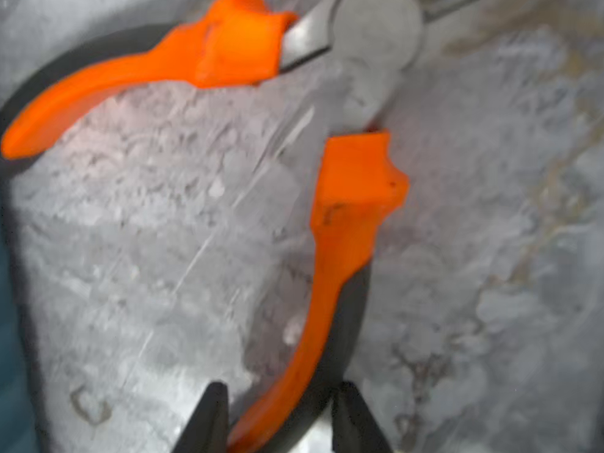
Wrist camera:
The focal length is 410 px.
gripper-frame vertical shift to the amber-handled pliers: up: 7.0 centimeters
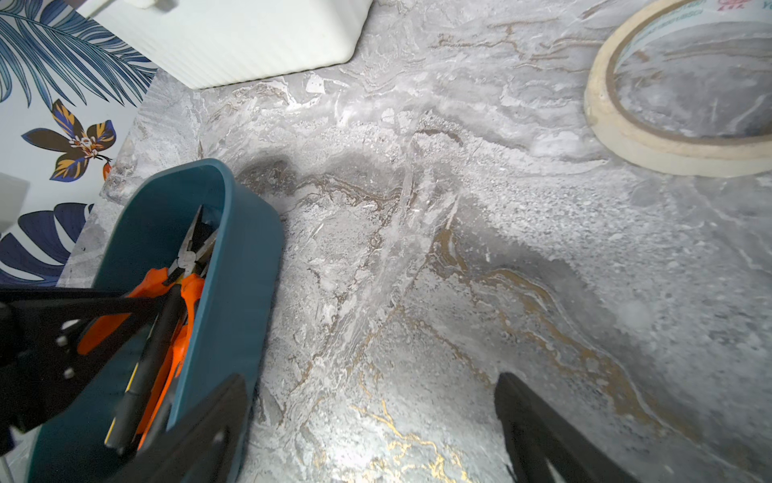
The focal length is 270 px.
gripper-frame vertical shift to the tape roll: up: 6.4 centimeters
